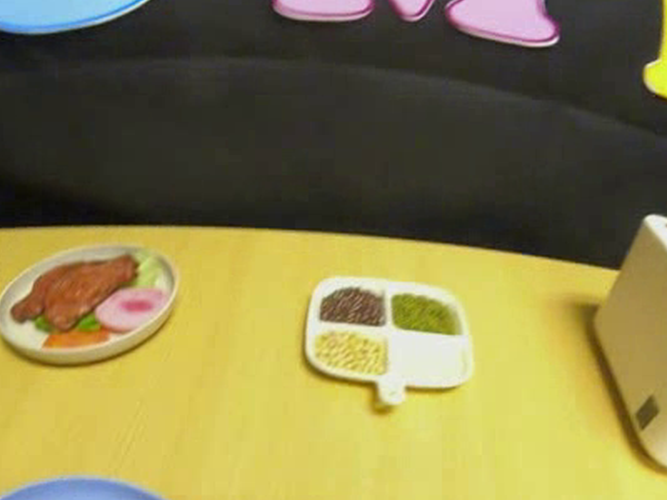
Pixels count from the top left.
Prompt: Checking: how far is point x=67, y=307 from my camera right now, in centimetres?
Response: 51.2

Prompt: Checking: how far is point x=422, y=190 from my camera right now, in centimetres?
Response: 76.1

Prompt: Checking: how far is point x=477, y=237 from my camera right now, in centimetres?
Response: 79.9

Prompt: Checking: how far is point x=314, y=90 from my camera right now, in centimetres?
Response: 68.7

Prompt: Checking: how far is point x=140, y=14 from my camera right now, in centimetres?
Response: 61.8

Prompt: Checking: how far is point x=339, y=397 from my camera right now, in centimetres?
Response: 45.3

